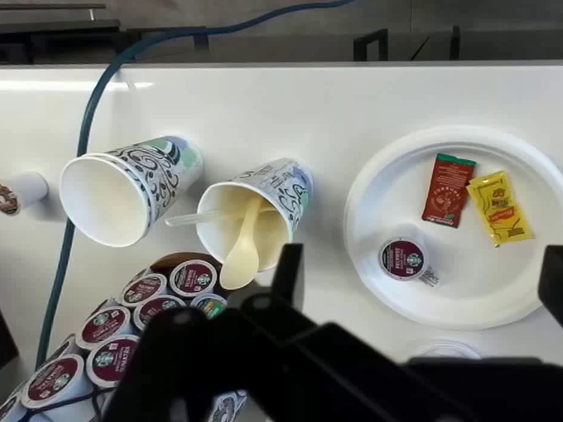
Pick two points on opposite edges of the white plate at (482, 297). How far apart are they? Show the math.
Real span ≈ 22.0 cm
Edge pixels: (401, 314), (515, 137)
Span in pixels = √((515 − 401)² + (314 − 137)²) = 211 px
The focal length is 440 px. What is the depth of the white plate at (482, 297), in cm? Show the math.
Depth = focal length × real span / span in pixels = 440 × 22.0 / 211 = 45.9 cm
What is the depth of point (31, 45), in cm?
68.7
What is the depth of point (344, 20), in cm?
122.5
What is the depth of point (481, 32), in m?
1.155
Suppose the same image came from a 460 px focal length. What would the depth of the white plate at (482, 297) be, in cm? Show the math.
Depth = focal length × real span / span in pixels = 460 × 22.0 / 211 = 48.0 cm
